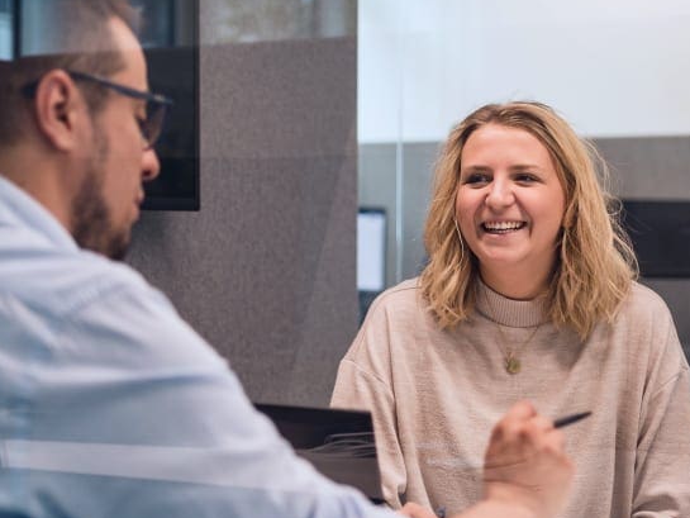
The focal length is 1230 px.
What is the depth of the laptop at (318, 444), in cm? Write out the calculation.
Endpoints: (255, 404), (379, 469)
Actual span: about 9.9 cm
Span in pixels = sqrt((379 - 255)^2 + (469 - 404)^2) = 140 px
Distance = focal length * actual span / span in pixels = 1230 * 9.9 / 140 = 87.0 cm
